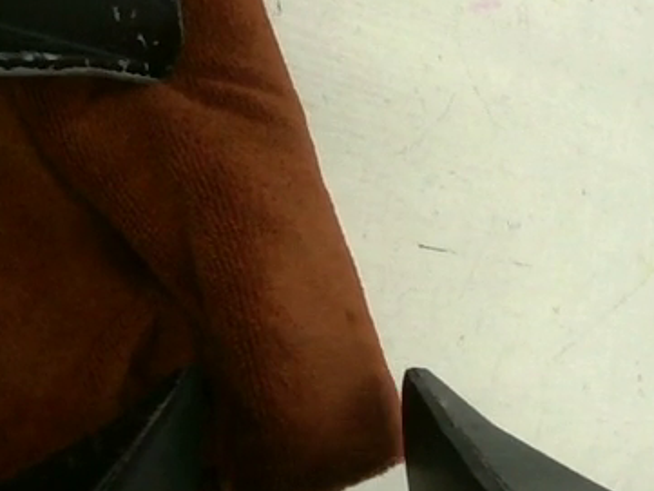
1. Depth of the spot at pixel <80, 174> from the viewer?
0.151 meters
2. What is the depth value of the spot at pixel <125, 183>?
0.148 meters
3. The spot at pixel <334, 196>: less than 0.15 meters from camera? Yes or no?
no
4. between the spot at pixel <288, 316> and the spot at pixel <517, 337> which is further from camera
the spot at pixel <517, 337>
